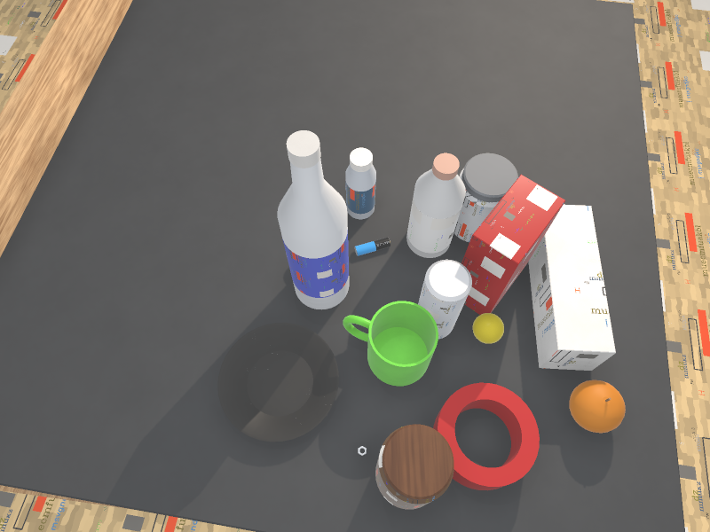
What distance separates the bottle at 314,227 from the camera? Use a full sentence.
The bottle at 314,227 lies at roughly 22.2 in from the camera.
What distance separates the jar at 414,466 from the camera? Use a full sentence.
The jar at 414,466 lies at roughly 20.9 in from the camera.
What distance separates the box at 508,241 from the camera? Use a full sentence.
The box at 508,241 lies at roughly 23.6 in from the camera.
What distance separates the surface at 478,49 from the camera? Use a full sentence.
The surface at 478,49 lies at roughly 38.0 in from the camera.
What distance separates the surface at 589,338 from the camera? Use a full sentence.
The surface at 589,338 lies at roughly 25.3 in from the camera.
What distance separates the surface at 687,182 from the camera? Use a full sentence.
The surface at 687,182 lies at roughly 72.0 in from the camera.
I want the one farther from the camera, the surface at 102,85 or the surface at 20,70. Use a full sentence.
Of the surface at 102,85 and the surface at 20,70, the one farther from the camera is the surface at 20,70.
